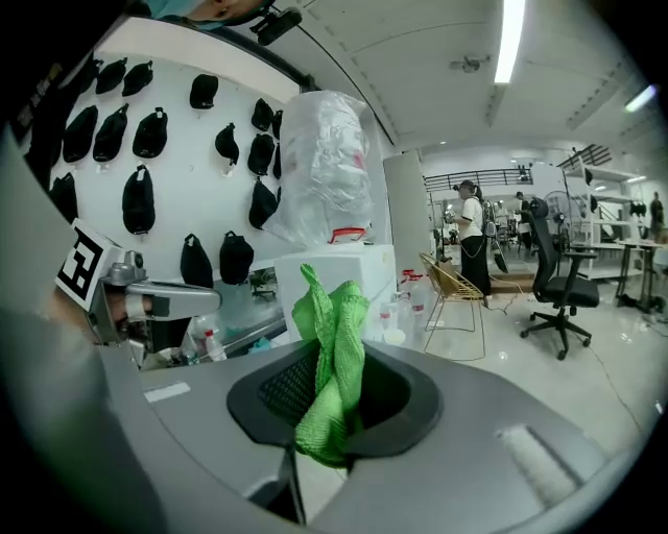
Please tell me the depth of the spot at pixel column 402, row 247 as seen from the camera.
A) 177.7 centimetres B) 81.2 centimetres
A)
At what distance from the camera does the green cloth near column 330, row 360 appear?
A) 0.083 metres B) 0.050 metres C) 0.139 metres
A)
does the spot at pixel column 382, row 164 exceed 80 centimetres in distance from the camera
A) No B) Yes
B)
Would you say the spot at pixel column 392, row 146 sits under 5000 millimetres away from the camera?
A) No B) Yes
B)
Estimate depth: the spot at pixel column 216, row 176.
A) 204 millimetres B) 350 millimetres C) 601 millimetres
C)
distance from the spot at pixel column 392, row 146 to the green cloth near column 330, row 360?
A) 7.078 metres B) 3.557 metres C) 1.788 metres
B)
